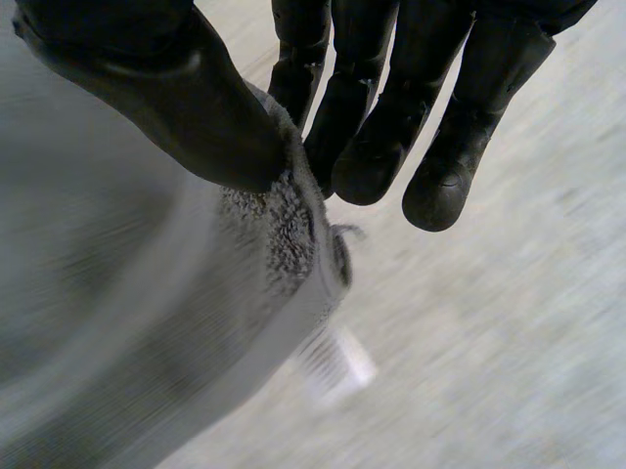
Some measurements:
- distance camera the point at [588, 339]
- Roughly 517 mm
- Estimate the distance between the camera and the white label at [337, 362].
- Roughly 534 mm
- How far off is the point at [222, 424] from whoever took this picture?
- Roughly 523 mm
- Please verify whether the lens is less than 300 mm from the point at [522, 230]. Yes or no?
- No
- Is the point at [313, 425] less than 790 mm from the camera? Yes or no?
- Yes
